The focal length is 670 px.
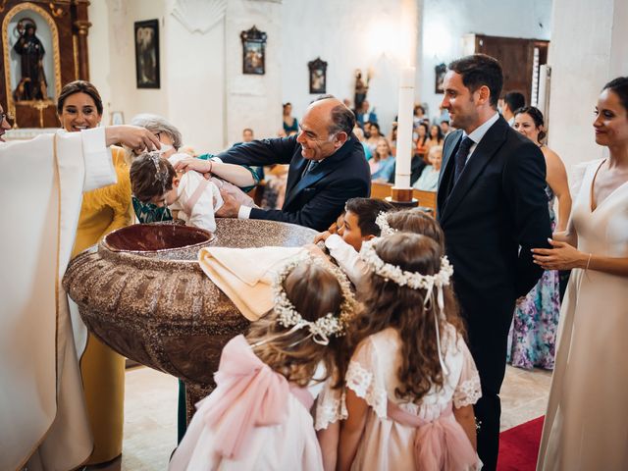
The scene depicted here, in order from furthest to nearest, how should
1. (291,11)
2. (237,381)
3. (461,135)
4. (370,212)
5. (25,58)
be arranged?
1. (291,11)
2. (25,58)
3. (461,135)
4. (370,212)
5. (237,381)

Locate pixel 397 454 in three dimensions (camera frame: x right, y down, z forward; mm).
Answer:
(231, 604, 1857)

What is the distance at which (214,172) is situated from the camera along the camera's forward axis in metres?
2.85

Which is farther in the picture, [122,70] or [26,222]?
[122,70]

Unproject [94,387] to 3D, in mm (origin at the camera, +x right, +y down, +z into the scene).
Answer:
(-952, 658, 2928)

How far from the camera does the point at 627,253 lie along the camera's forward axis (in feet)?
7.76

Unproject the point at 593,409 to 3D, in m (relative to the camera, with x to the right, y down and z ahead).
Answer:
(1.00, 0.63, 2.43)

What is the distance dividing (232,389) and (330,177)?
4.78 ft

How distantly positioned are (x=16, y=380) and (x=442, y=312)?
1522 mm

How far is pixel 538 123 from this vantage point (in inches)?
162

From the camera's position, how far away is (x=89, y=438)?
2510mm

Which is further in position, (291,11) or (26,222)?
(291,11)

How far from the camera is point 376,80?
1298 centimetres

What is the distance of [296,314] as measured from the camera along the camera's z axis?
1693 mm

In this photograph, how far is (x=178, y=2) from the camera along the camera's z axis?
31.5 feet

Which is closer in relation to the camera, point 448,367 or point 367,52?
point 448,367

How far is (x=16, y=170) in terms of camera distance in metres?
2.31

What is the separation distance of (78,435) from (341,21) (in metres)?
11.1

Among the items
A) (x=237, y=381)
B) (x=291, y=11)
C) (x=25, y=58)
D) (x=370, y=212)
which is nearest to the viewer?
(x=237, y=381)

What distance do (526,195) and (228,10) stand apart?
870 cm

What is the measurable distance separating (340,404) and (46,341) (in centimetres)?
117

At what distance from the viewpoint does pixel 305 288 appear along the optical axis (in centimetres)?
169

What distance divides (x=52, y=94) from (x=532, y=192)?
29.3 feet
